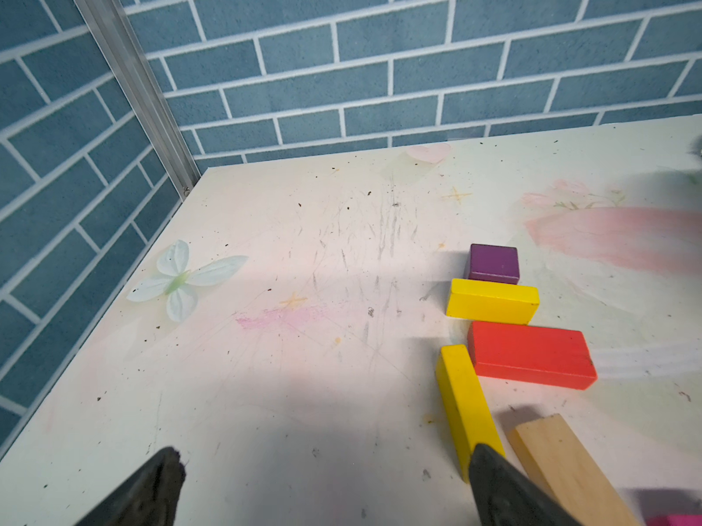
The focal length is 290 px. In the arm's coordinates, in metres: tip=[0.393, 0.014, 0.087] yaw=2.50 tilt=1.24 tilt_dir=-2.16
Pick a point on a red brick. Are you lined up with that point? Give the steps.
Red brick: pixel (532, 356)
Where the gripper would land if it went straight down: (344, 499)
Gap right in the image ≈ 0.113 m
Gap up in the image ≈ 0.059 m
Image right, in the arm's axes = (cos(yaw), sin(yaw)) = (cos(2.50), sin(2.50)) = (-0.801, 0.598)
Image up, in the arm's axes = (-sin(yaw), cos(yaw)) = (-0.598, -0.801)
Move = gap right × image right + gap up × image up = 0.113 × (-0.801, 0.598) + 0.059 × (-0.598, -0.801) = (-0.126, 0.020) m
Target = tip + move = (0.393, 0.014) + (-0.126, 0.020) = (0.267, 0.034) m
Length of the move = √((-0.126)² + 0.020²) = 0.128 m
Lined up (within 0.02 m)? 0.128 ≥ 0.02, so no
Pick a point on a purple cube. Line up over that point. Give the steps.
Purple cube: pixel (493, 263)
Where the gripper would land if it went straight down: (344, 499)
Gap right in the image ≈ 0.111 m
Gap up in the image ≈ 0.120 m
Image right, in the arm's axes = (cos(yaw), sin(yaw)) = (cos(2.50), sin(2.50)) = (-0.801, 0.598)
Image up, in the arm's axes = (-sin(yaw), cos(yaw)) = (-0.598, -0.801)
Move = gap right × image right + gap up × image up = 0.111 × (-0.801, 0.598) + 0.120 × (-0.598, -0.801) = (-0.161, -0.030) m
Target = tip + move = (0.393, 0.014) + (-0.161, -0.030) = (0.232, -0.016) m
Length of the move = √((-0.161)² + (-0.030)²) = 0.164 m
Already lined up (within 0.02 m)? 0.164 ≥ 0.02, so no
